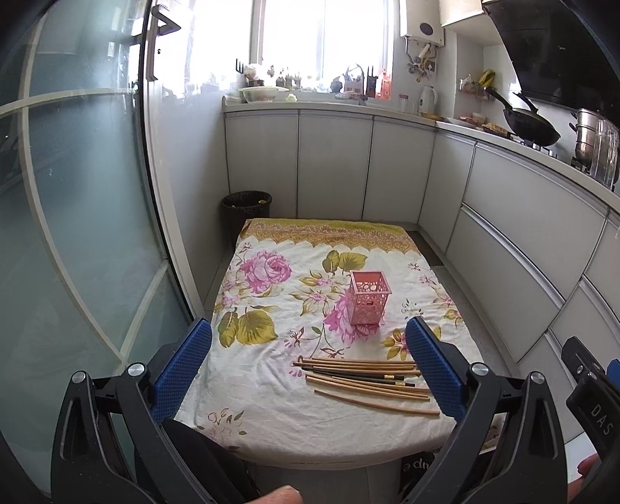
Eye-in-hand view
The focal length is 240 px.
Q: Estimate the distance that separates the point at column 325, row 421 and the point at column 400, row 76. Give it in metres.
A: ~2.061 metres.
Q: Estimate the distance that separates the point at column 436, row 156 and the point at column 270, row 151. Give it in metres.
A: ~0.961 metres.
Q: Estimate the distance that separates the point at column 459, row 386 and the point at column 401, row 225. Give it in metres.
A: ~1.571 metres.
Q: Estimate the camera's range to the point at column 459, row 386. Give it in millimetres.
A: ~60 millimetres.
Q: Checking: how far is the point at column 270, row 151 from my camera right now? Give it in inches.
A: ~47.2 inches.
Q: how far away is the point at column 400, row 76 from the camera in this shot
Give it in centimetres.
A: ~137.6 centimetres.
